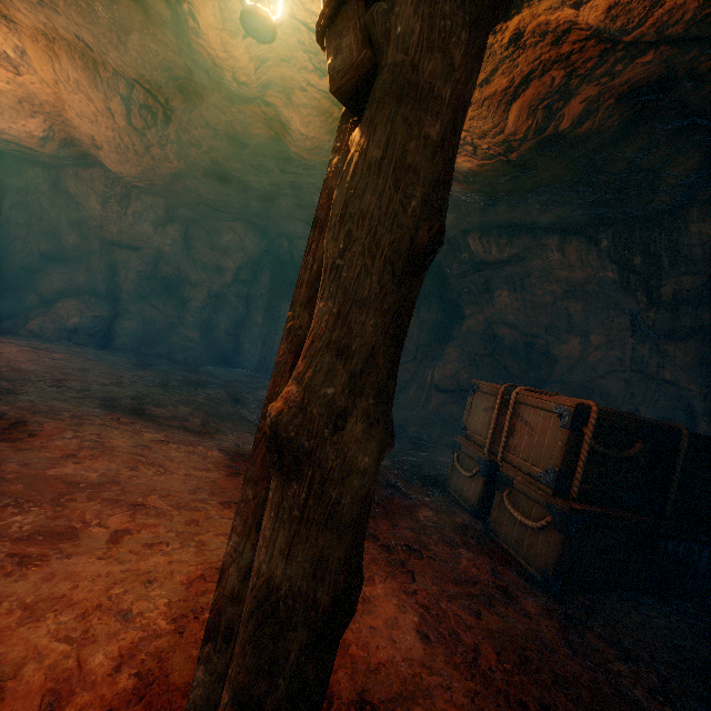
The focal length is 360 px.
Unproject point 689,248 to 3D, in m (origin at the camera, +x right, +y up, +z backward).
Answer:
(5.32, 1.71, -5.66)

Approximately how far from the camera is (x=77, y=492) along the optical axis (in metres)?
2.81

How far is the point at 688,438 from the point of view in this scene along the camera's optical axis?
348 centimetres

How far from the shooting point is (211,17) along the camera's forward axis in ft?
12.5

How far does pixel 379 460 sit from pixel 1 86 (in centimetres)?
1038

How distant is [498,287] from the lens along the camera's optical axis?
8922mm

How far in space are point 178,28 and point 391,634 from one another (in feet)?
21.9

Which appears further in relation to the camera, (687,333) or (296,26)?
(687,333)

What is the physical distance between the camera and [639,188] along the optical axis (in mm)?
5398

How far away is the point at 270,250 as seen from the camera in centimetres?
1355

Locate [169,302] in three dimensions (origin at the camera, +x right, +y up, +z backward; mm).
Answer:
(-6518, 1849, -12453)

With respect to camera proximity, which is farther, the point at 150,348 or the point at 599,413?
the point at 150,348

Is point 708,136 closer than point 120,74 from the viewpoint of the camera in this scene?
Yes

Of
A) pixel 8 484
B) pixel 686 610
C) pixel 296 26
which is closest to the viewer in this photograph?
pixel 8 484

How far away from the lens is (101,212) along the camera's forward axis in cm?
1013

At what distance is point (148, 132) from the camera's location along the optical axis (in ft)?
22.6

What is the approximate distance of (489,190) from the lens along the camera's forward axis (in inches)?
214

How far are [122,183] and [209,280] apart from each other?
3.63 meters

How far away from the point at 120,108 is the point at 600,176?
8.22 meters

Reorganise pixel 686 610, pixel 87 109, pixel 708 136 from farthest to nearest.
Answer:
pixel 87 109 > pixel 708 136 > pixel 686 610

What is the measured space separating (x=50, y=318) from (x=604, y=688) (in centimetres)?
1254

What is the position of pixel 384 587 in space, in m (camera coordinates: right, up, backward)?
(0.22, -1.74, -2.68)

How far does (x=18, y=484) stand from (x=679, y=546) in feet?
19.4
